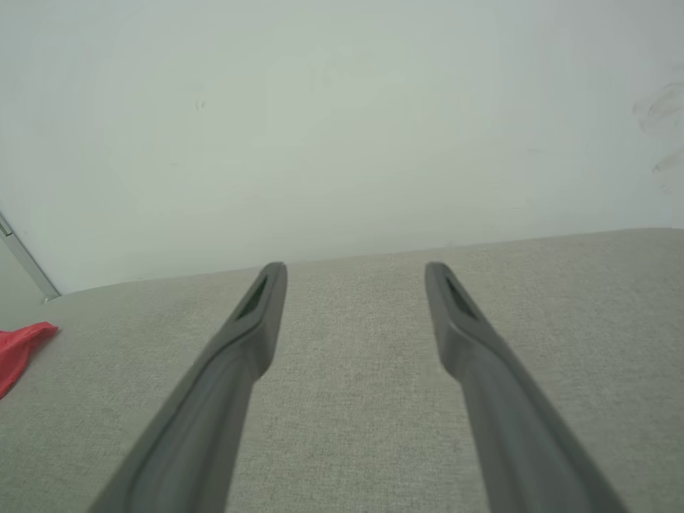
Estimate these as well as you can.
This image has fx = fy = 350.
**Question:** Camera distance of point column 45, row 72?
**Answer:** Roughly 645 millimeters.

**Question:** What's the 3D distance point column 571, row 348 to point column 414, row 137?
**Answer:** Roughly 413 millimeters.

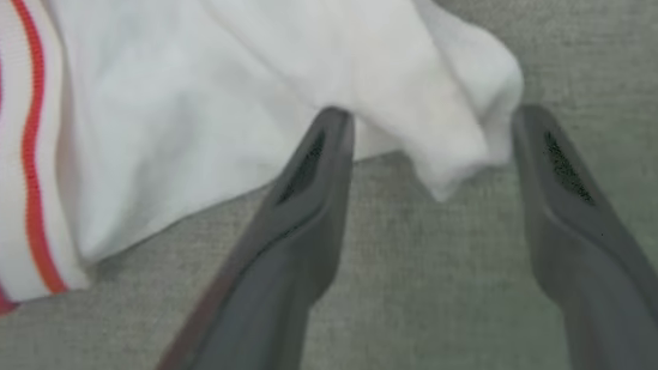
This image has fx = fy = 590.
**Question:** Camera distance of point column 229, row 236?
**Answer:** Roughly 136 millimeters.

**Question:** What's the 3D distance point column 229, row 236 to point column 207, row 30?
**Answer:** Roughly 45 millimeters.

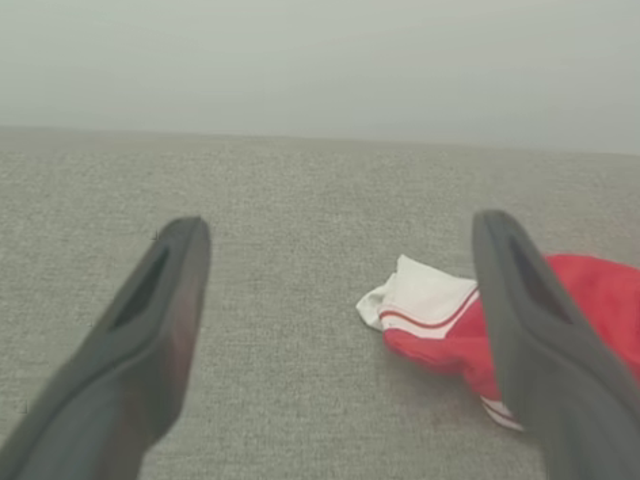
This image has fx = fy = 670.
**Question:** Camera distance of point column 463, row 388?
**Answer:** Roughly 271 millimeters.

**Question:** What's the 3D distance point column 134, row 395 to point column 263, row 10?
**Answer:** Roughly 557 millimeters.

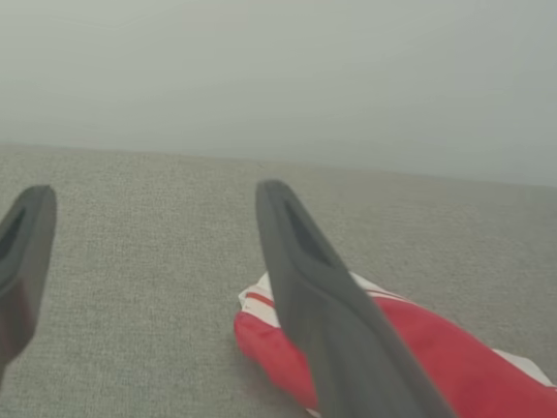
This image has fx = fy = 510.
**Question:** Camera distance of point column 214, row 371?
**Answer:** Roughly 252 millimeters.

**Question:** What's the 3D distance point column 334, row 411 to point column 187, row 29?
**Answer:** Roughly 540 millimeters.

